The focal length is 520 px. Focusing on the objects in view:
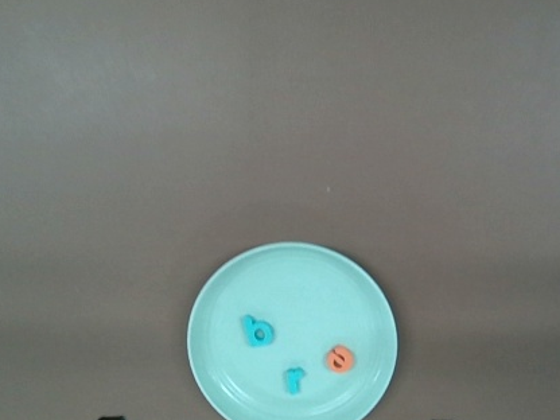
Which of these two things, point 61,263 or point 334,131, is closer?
point 334,131

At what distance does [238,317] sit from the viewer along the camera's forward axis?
50.9 cm

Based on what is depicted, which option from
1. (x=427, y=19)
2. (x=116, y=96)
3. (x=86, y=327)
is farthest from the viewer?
(x=86, y=327)

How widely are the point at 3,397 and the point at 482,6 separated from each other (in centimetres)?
60.9

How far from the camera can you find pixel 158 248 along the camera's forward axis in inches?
20.26

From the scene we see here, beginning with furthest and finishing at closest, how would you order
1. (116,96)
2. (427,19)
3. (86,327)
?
(86,327) → (116,96) → (427,19)

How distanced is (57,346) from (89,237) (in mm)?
122

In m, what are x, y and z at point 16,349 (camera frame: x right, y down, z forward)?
(-0.270, 0.144, 0.545)

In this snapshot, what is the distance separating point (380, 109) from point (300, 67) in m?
0.081

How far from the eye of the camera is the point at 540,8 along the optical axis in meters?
0.447

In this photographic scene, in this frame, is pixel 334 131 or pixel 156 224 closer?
pixel 334 131

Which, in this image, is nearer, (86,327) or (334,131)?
(334,131)

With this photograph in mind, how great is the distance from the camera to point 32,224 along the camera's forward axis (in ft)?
1.726

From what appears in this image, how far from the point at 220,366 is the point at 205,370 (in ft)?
0.051

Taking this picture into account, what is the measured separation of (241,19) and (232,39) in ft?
0.064

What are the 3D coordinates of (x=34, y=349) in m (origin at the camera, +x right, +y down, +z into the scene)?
(-0.252, 0.144, 0.543)

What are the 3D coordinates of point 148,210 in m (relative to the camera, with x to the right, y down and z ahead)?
(-0.125, 0.001, 0.511)

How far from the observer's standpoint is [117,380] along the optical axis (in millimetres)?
537

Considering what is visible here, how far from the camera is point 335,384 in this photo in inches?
19.86

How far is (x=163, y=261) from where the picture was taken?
51.6 cm

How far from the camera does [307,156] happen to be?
1.596 feet

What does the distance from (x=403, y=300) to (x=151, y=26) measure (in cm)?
34.5

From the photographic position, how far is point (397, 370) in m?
0.500
